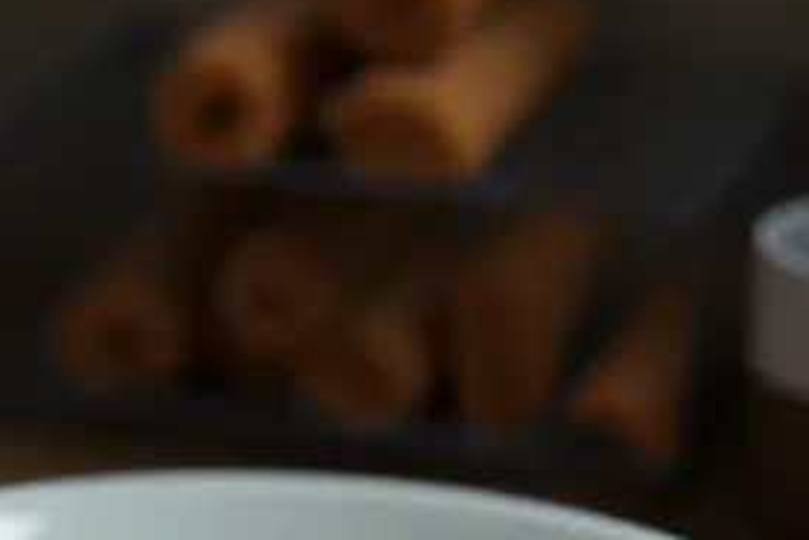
> Not the length, the width: how wide is the cinnamon stick located at [459, 91]? (in centimeters)
The cinnamon stick located at [459, 91]: about 2.7cm.
> Camera distance of the cinnamon stick located at [459, 91]? (in centimeters)
110.6cm.
